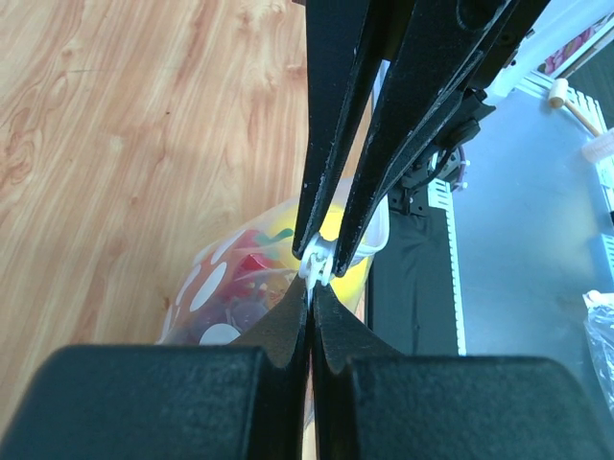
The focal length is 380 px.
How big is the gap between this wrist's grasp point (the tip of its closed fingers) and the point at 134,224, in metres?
0.271

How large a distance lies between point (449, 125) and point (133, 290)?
36.6 cm

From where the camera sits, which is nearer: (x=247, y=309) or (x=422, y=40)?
(x=422, y=40)

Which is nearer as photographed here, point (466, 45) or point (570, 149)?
point (466, 45)

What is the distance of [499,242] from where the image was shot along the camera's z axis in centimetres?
54.3

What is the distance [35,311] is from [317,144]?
1.047 ft

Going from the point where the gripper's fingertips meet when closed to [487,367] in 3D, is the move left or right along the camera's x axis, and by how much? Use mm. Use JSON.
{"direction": "right", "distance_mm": 17}

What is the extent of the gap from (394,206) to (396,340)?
0.553 feet

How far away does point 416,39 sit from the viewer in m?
0.076

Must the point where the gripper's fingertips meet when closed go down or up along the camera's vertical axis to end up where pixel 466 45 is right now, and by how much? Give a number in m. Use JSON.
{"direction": "up", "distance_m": 0.058}

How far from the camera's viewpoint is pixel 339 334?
0.282 ft

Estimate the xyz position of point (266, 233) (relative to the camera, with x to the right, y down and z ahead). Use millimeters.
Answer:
(-28, 0, 222)

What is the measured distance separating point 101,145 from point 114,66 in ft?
0.338

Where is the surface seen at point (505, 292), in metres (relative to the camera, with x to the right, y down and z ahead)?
(0.263, 0.083, 0.511)

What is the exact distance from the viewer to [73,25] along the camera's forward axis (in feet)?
1.336

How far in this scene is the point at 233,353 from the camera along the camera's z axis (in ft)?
0.111

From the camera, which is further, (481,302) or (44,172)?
(481,302)

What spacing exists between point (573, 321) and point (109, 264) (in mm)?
612

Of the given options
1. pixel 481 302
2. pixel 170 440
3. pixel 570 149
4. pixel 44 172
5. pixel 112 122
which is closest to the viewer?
pixel 170 440

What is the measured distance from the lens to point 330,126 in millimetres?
92

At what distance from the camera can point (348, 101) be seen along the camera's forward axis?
0.091 meters

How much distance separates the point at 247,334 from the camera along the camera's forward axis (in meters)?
0.086

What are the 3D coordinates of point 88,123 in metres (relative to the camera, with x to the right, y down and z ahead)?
(-0.228, -0.111, 0.375)

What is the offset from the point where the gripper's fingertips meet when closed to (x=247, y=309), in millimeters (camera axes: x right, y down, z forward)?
(-29, 15, 24)

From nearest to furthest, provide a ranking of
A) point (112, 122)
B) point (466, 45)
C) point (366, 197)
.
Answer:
point (466, 45) < point (366, 197) < point (112, 122)

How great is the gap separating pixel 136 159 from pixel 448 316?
39.7 cm

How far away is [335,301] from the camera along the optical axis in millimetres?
112
